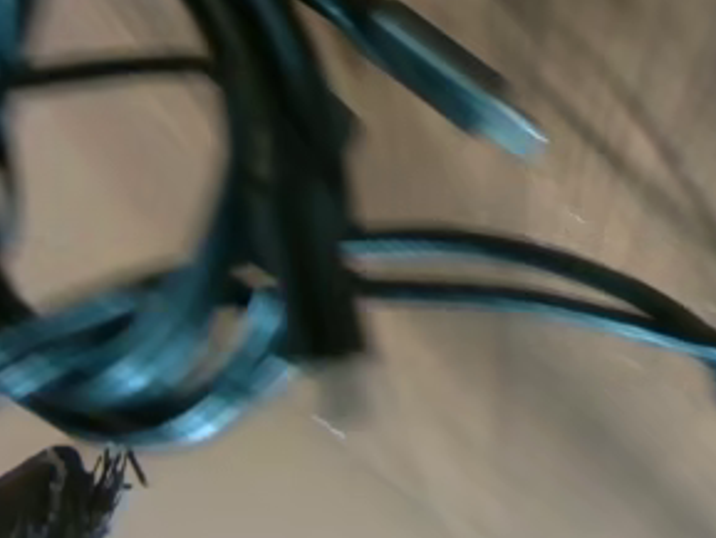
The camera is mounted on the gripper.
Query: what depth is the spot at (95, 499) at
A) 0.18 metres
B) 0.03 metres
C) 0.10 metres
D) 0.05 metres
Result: C
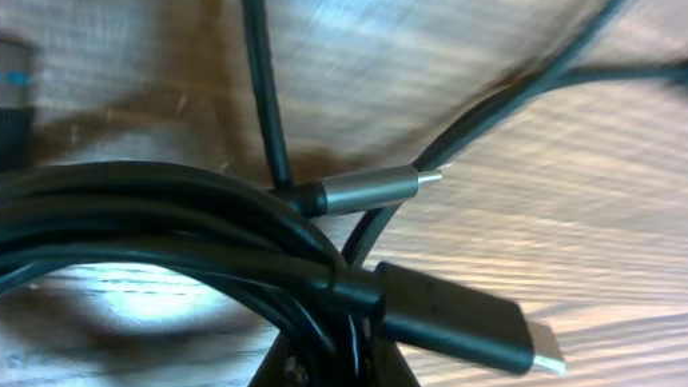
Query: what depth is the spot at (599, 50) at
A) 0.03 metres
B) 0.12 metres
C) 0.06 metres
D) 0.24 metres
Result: B
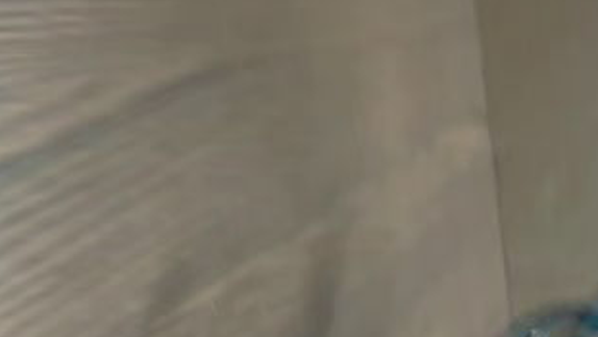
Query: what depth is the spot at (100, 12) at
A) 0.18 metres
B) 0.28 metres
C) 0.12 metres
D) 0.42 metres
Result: B
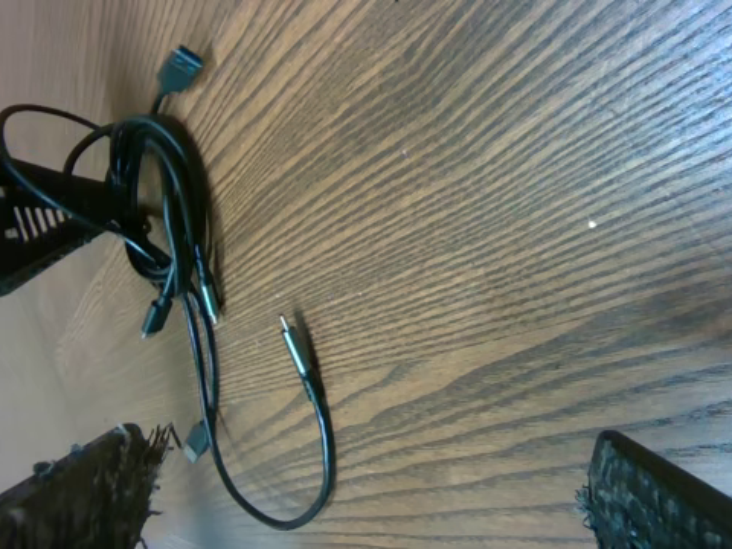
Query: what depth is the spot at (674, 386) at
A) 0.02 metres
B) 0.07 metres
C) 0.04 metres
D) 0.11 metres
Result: D
